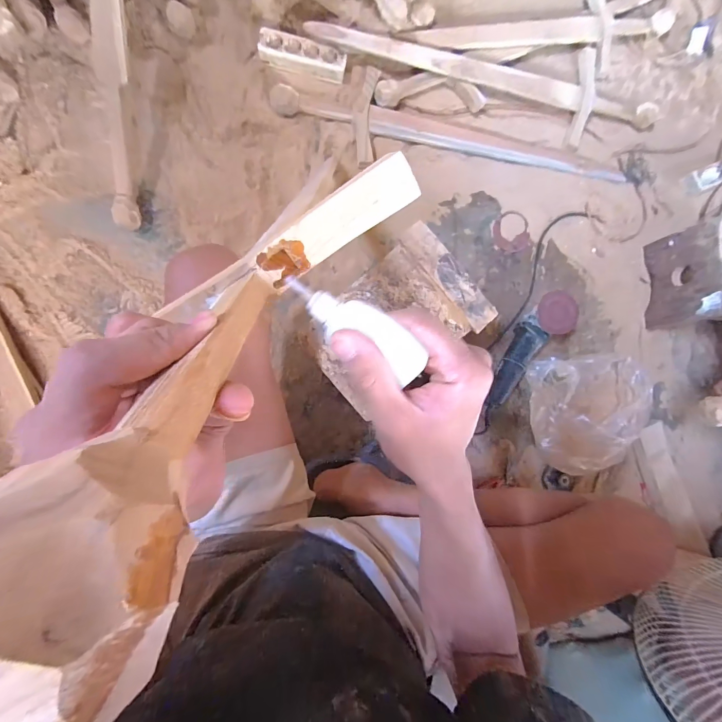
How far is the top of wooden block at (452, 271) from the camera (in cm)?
65.1
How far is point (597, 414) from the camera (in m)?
0.753
